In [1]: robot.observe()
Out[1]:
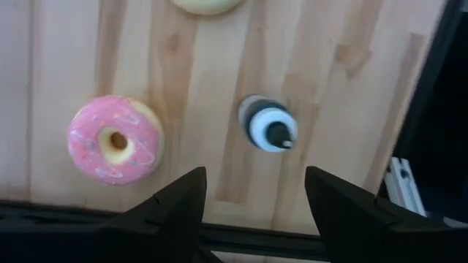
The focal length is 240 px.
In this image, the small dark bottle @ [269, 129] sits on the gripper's right.
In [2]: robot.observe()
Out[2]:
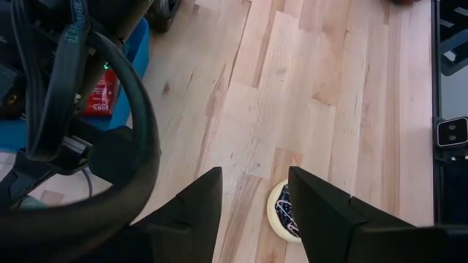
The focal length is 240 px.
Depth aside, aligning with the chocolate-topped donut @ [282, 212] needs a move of 4.6 centimetres to the right and 13.5 centimetres down.
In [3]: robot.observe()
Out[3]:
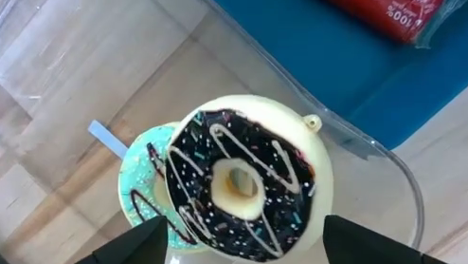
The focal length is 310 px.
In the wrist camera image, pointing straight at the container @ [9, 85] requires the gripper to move up.
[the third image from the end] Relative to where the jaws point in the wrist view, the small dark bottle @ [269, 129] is 0.9 centimetres up.
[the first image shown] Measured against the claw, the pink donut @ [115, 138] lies left.
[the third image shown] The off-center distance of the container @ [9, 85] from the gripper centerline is 15.8 centimetres to the left.
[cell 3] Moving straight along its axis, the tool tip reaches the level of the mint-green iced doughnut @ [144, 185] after 7.2 centimetres.
